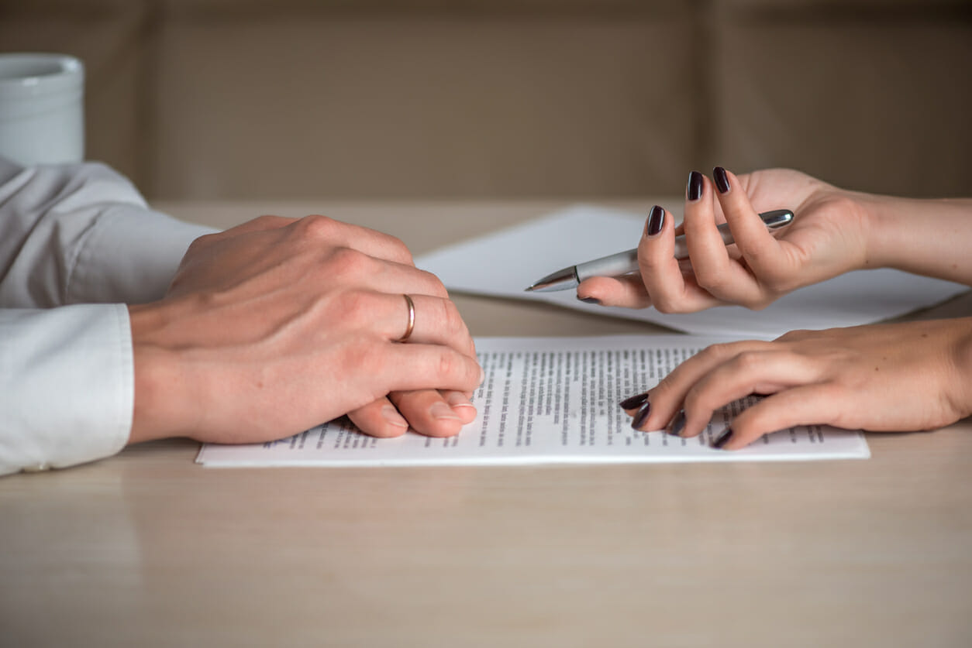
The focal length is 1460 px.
bigger one among the silver pen @ (630, 258) and the printed document @ (551, 418): printed document
the silver pen @ (630, 258) est. width (cm): 1.1
the silver pen @ (630, 258) camera depth (cm): 71.2
